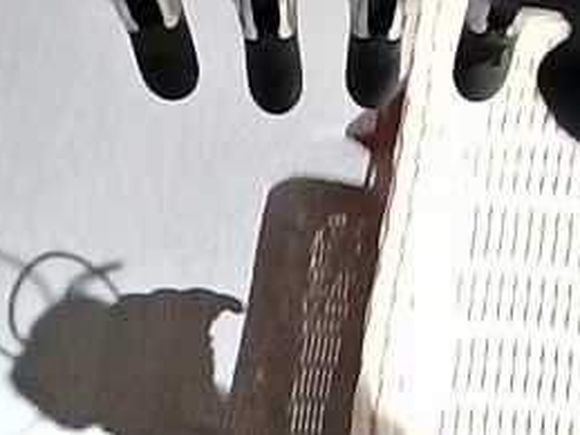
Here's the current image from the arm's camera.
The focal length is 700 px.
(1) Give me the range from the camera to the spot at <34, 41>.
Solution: The camera is 56.3 cm from the spot at <34, 41>.
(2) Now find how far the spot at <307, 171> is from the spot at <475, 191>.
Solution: Close to 34.2 cm.
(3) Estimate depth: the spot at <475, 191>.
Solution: Depth: 26.1 cm.
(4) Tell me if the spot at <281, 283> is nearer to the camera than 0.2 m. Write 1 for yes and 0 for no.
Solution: 0
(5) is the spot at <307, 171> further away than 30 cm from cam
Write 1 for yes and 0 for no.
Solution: 1
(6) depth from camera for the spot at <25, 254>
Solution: It's 51.2 cm away.
